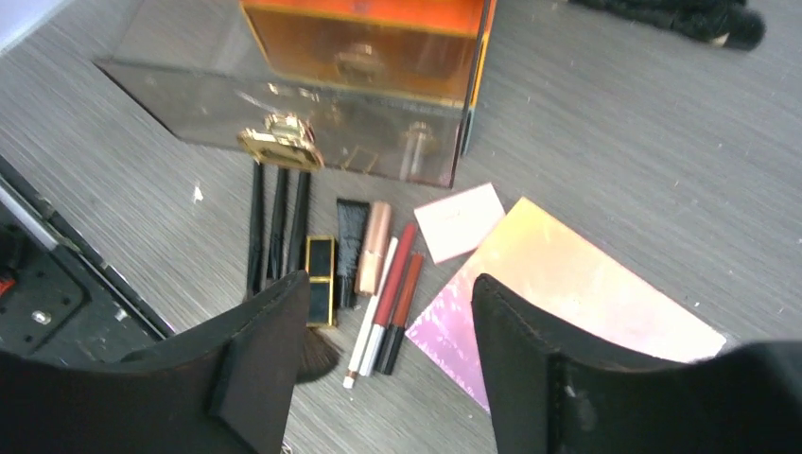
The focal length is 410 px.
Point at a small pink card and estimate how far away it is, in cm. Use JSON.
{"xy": [461, 220], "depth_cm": 35.1}
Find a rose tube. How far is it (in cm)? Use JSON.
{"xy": [374, 248], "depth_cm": 34.0}
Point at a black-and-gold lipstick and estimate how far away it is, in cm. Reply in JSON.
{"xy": [321, 273], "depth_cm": 33.2}
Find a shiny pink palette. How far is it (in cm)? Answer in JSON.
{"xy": [576, 284], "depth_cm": 30.7}
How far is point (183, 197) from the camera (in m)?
0.388
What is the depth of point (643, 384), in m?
0.047
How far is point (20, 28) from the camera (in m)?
0.478
